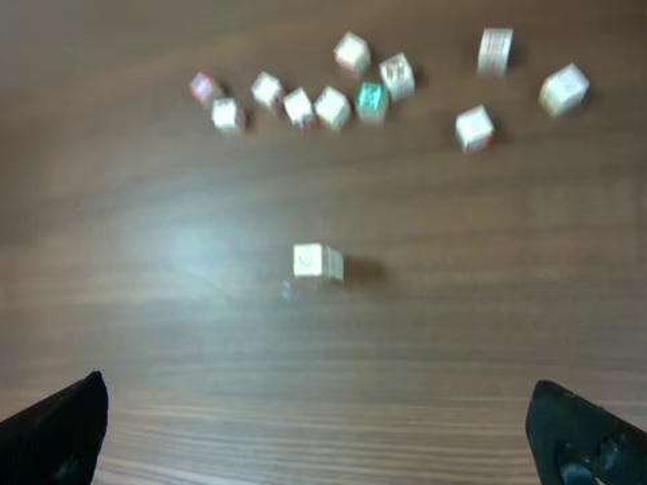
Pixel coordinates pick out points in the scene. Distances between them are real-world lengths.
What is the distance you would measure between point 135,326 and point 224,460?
0.214m

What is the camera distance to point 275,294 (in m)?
0.543

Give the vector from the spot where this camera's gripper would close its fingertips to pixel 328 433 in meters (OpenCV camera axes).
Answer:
(0.007, 0.181, 0.399)

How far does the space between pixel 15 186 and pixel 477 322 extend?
29.21 inches

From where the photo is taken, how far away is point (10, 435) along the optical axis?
6.7cm

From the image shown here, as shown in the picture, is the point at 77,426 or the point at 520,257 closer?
the point at 77,426

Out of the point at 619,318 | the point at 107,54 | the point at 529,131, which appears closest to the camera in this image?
the point at 619,318

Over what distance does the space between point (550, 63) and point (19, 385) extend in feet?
2.732

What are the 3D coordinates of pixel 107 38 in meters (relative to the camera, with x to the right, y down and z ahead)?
(-0.324, -0.306, 0.644)

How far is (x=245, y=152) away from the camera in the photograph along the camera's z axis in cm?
59.3

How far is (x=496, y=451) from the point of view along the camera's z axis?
1.447 ft

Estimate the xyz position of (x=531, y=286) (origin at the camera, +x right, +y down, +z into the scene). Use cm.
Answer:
(21.8, 4.6, 45.9)

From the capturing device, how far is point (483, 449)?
0.445 metres

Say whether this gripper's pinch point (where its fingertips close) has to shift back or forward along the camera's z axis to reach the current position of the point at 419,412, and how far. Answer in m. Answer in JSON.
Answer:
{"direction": "forward", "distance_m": 0.374}

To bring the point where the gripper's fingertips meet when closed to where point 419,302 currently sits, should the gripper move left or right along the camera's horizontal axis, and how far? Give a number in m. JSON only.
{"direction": "right", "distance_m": 0.109}

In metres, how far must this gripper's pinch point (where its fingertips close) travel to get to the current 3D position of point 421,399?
0.413

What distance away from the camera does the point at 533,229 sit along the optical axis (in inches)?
18.47

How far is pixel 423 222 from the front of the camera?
1.656ft

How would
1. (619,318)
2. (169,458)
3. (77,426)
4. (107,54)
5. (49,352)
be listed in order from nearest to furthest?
(77,426)
(619,318)
(169,458)
(49,352)
(107,54)

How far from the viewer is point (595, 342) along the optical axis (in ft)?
1.420

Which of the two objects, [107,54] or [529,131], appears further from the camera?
[107,54]

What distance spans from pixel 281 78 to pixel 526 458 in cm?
53.6

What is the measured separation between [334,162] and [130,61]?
396 mm

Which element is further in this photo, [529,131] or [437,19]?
[437,19]

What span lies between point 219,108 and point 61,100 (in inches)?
13.06

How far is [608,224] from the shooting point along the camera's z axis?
1.471 feet

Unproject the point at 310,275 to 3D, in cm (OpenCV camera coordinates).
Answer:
(-1.3, 3.3, 44.4)
